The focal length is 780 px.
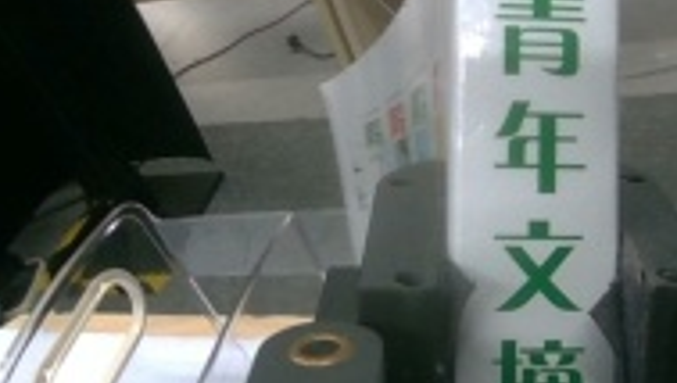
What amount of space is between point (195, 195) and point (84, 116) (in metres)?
0.27

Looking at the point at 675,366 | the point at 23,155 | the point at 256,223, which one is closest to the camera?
the point at 675,366

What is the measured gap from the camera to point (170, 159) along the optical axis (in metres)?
1.70

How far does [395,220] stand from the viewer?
0.290ft

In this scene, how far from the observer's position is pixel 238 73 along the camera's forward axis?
213.3 cm

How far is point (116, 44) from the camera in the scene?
151.4cm

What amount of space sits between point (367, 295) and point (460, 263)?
0.041 ft

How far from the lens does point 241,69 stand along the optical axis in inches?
84.19

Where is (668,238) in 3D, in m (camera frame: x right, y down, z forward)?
(0.036, 0.005, 0.081)

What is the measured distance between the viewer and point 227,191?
5.746 ft

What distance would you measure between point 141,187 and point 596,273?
5.570ft

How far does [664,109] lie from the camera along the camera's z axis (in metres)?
1.47

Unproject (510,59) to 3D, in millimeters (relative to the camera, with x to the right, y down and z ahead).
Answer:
(19, -14, 83)

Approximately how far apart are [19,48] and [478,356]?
1511 mm

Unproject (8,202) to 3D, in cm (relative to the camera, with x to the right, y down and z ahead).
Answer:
(-65.4, 2.0, 166.5)

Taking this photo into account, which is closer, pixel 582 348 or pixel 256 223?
pixel 582 348

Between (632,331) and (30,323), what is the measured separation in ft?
0.98

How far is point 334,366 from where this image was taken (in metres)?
0.07

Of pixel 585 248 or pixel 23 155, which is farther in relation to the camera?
pixel 23 155

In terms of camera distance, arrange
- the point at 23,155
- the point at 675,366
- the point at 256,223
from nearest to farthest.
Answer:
the point at 675,366 → the point at 256,223 → the point at 23,155

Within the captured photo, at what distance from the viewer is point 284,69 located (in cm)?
206.2
